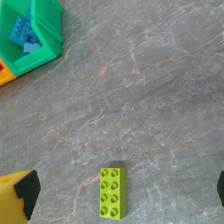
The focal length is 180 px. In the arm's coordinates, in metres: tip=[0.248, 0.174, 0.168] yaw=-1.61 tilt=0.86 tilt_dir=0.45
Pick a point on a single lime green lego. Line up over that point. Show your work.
Single lime green lego: at (112, 193)
Going straight down, the gripper lands at: (188, 169)
Offset right in the picture: about -0.098 m
Offset up in the picture: about -0.032 m
Picture right, in the arm's axes = (cos(yaw), sin(yaw)) = (cos(-1.61), sin(-1.61)) = (-0.039, -0.999)
Picture up, in the arm's axes = (-sin(yaw), cos(yaw)) = (0.999, -0.039)
Move = offset right * picture right + offset up * picture up = -0.098 * (-0.039, -0.999) + (-0.032) * (0.999, -0.039) = (-0.028, 0.099) m
Goal = tip + move = (0.248, 0.174) + (-0.028, 0.099) = (0.220, 0.273) m
Length of the move = sqrt((-0.028)^2 + 0.099^2) = 0.103 m
Lined up before the move (within 0.02 m)? 0.103 >= 0.02, so no
